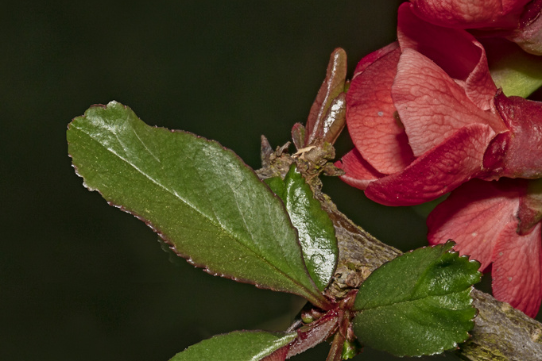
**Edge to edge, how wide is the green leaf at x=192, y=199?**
Approx. 0.6in.

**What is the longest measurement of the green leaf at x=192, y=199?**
Approx. 1.7in.

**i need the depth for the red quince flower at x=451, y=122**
Approx. 6.8in.

